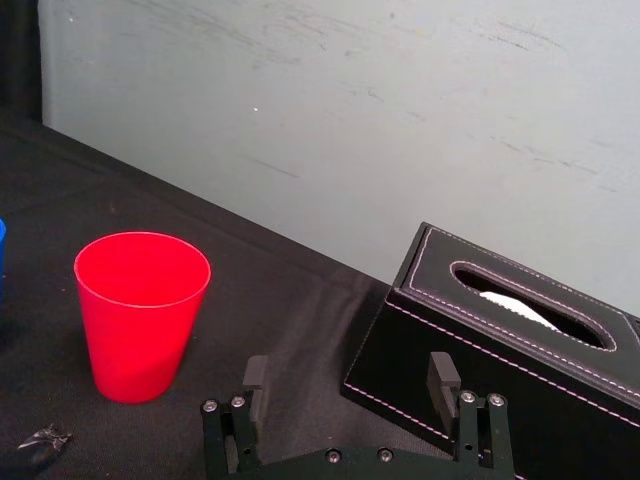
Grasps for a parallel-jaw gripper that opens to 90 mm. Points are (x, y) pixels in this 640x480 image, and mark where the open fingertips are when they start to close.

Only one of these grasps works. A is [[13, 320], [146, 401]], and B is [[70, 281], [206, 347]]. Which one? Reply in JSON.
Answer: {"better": "B", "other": "slips"}

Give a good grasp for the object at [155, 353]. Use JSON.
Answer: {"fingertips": [[50, 304], [221, 311]]}

